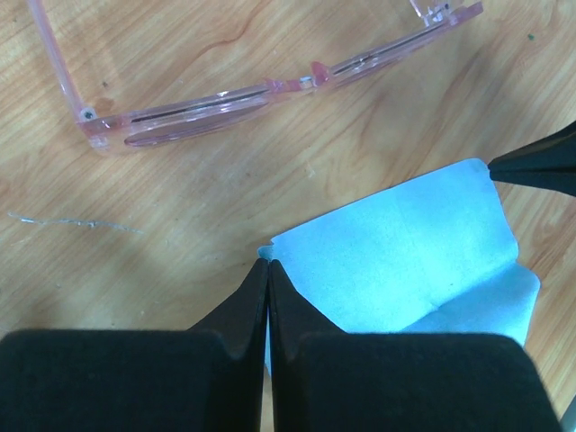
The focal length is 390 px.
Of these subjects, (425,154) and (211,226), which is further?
(425,154)

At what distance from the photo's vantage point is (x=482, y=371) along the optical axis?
0.03 m

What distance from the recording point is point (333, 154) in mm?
169

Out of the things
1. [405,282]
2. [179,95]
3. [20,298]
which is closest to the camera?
[20,298]

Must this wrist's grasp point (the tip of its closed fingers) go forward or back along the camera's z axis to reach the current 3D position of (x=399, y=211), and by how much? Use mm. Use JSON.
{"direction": "forward", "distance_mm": 29}

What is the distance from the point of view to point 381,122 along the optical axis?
17.8 cm

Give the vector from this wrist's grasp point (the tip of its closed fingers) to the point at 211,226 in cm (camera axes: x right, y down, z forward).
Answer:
(-2.2, -1.6, 0.1)

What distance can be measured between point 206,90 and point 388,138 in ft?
0.27

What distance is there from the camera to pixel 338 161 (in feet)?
0.56

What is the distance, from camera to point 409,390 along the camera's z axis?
31mm

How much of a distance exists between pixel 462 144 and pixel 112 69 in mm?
160

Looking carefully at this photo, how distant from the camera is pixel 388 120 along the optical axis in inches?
7.05

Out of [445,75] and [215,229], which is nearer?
[215,229]

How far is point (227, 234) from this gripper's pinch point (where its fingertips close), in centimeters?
2.0

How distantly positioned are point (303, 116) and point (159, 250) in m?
0.08

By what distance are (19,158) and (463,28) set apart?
20.4 centimetres

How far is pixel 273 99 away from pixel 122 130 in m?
0.06

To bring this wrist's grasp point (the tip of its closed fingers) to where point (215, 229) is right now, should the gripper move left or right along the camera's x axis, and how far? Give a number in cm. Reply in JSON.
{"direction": "left", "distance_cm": 2.0}

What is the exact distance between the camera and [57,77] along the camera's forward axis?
0.13m

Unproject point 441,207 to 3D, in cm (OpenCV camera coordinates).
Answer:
(7.1, -0.4, 18.5)

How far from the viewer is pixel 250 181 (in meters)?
0.16

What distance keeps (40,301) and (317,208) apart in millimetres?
110

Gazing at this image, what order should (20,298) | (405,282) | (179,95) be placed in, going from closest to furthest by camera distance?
(20,298)
(179,95)
(405,282)

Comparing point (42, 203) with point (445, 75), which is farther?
point (445, 75)

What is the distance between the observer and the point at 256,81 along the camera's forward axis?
159mm

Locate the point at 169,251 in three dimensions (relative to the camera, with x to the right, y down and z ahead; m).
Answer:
(-0.045, 0.013, 0.145)

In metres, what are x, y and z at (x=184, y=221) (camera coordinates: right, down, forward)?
(-0.040, 0.002, 0.147)
